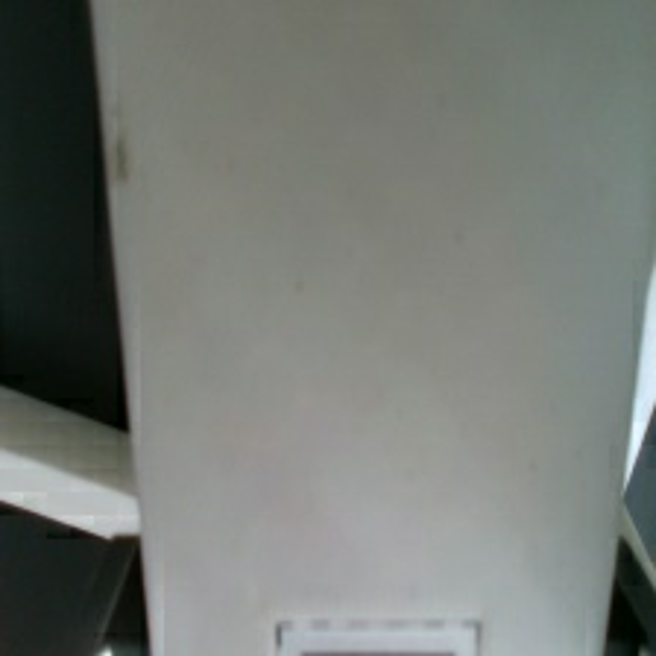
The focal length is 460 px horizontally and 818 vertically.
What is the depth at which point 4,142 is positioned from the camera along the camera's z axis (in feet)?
0.757

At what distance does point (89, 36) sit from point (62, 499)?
0.135 m

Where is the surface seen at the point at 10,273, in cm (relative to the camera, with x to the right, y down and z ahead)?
(-17.2, -1.5, 24.8)

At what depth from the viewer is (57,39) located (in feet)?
0.717

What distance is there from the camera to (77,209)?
0.784 feet

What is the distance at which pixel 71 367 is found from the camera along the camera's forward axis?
26.1 centimetres

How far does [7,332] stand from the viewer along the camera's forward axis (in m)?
0.256

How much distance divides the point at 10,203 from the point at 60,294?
34mm

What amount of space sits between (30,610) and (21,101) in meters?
0.194

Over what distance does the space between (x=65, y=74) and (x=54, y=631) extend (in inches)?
8.39

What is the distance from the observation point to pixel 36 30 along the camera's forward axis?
0.218 m

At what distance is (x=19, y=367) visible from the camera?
0.857 ft

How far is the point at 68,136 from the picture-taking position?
0.230 m

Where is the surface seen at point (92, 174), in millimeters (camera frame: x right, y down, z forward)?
(-121, -42, 234)

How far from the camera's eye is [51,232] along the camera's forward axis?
0.795 feet

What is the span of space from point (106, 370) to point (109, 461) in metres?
0.029

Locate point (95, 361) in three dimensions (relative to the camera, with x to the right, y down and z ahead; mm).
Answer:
(-133, 12, 261)
